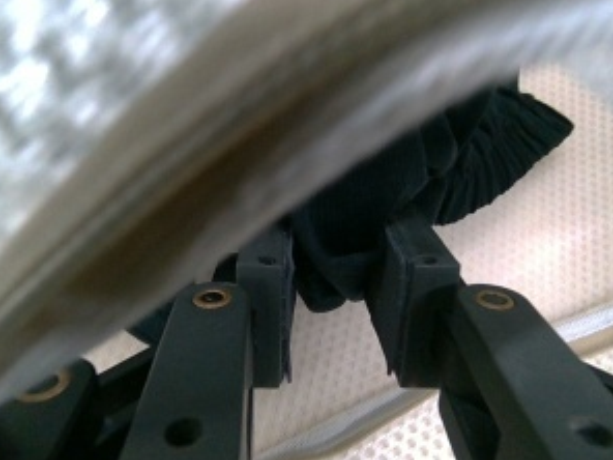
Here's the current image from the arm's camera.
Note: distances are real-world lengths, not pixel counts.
1. I'm wondering how far point 609,357 is from point 433,260.
11.5cm.
2. what is distance of point 479,197 to the camera
15.4cm.
3. I want to know how far point 460,220 is from the camera.
16.3cm.
4. How much distance separates the camera from point 278,270?
7.9cm.
5. Is point 433,260 less than 19cm from the camera? (yes/no)
Yes.
